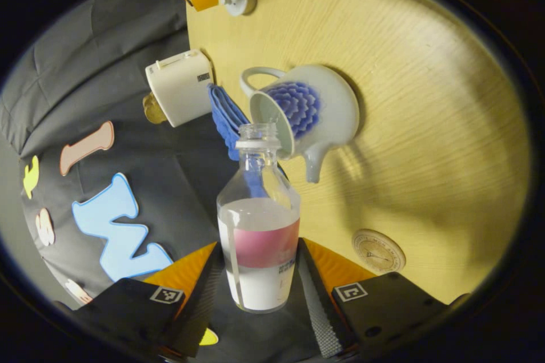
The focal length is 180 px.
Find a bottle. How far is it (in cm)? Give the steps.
Location: (257, 201)
Edges: (218, 221), (299, 215)
Apparent size = √((299 − 218)² + (221 − 215)²) = 81 px
Actual size ≈ 5.0 cm
Distance from the camera = focal length × actual size ÷ apparent size = 180 × 5.0 ÷ 81 = 11.1 cm
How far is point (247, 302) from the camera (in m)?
0.110
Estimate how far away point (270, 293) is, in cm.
10.6
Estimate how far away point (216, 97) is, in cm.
40.8
